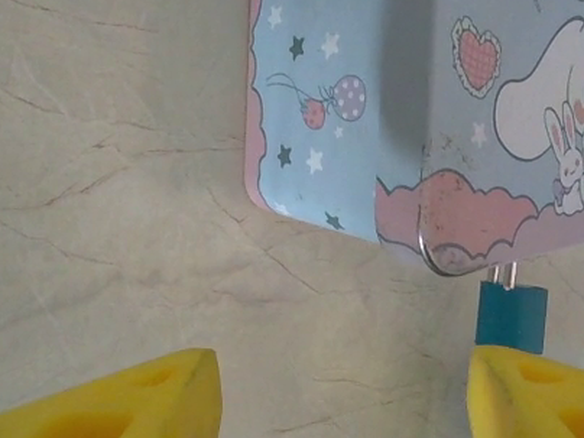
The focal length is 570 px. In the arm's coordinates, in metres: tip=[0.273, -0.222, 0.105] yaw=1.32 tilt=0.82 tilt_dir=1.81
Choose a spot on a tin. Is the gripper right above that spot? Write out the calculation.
Tin: at (463, 2)
Going straight down, the gripper lands at: (125, 269)
Error right in the picture ≈ 0.043 m
Error up in the picture ≈ 0.066 m
Picture right, in the arm's axes = (cos(yaw), sin(yaw)) = (cos(1.32), sin(1.32)) = (0.248, 0.969)
Picture up, in the arm's axes = (-sin(yaw), cos(yaw)) = (-0.969, 0.248)
Move = error right × picture right + error up × picture up = 0.043 × (0.248, 0.969) + 0.066 × (-0.969, 0.248) = (-0.053, 0.058) m
Goal = tip + move = (0.273, -0.222) + (-0.053, 0.058) = (0.220, -0.164) m
Length of the move = √((-0.053)² + 0.058²) = 0.079 m
Lined up (within 0.02 m)? 0.079 ≥ 0.02, so no
